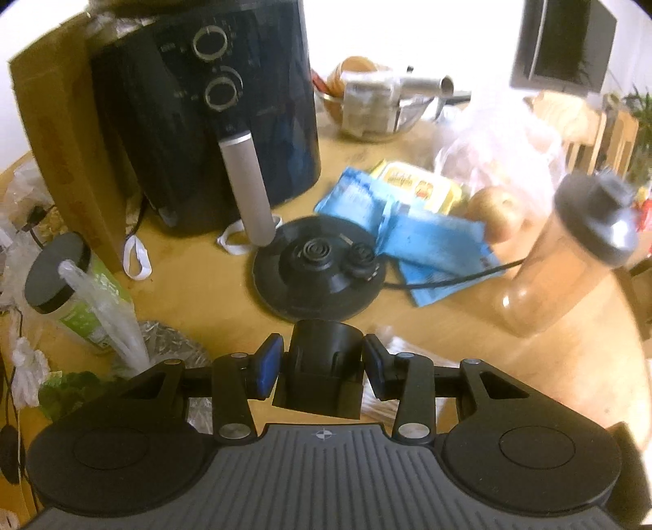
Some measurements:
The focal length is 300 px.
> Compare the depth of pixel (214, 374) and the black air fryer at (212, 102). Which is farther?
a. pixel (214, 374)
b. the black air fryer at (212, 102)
b. the black air fryer at (212, 102)
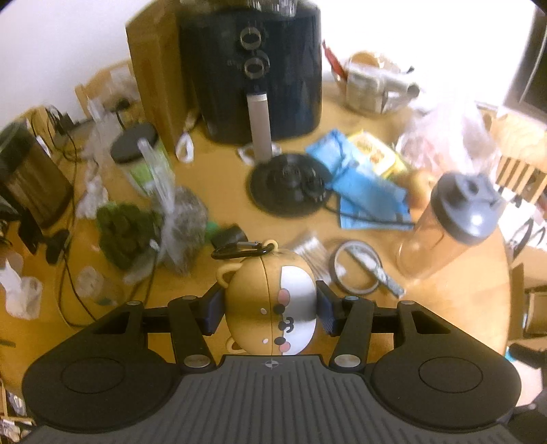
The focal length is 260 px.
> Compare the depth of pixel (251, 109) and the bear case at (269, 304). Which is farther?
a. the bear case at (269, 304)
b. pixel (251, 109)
b. pixel (251, 109)
